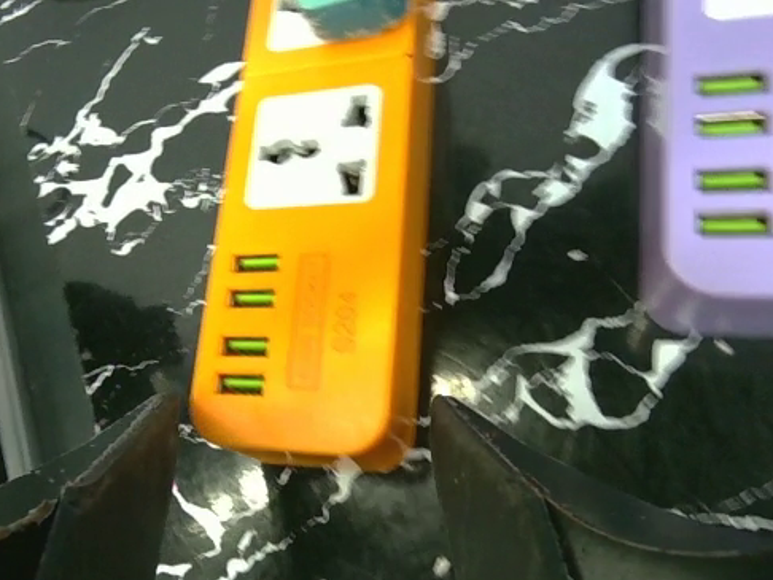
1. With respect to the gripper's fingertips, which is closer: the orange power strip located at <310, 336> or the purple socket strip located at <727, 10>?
the orange power strip
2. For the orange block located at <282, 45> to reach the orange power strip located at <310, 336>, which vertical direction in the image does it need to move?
down
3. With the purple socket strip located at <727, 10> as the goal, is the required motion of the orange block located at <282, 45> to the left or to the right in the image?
right
